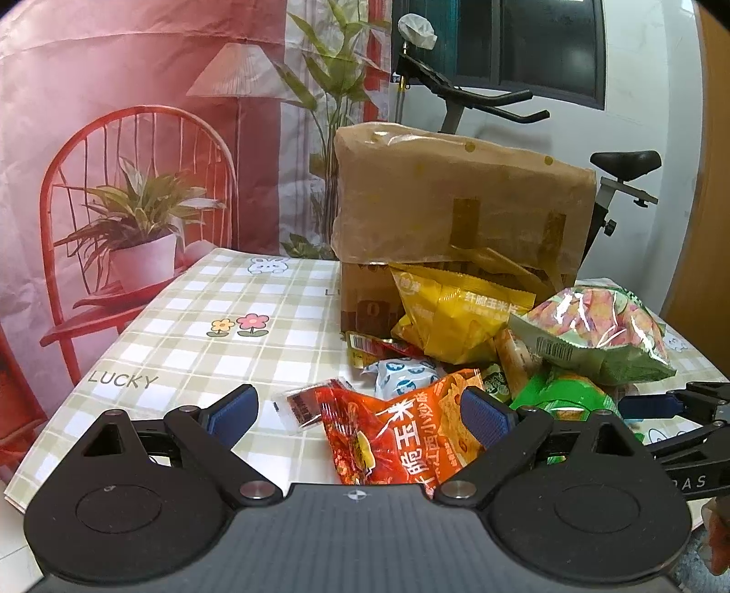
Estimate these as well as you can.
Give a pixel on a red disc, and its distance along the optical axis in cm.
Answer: There isn't a red disc in this view.
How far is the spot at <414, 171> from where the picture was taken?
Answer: 29.1 cm
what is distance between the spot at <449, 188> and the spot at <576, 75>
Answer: 130.3 cm
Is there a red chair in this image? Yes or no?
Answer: yes
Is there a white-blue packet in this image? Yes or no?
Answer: yes
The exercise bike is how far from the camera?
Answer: 66.6 cm
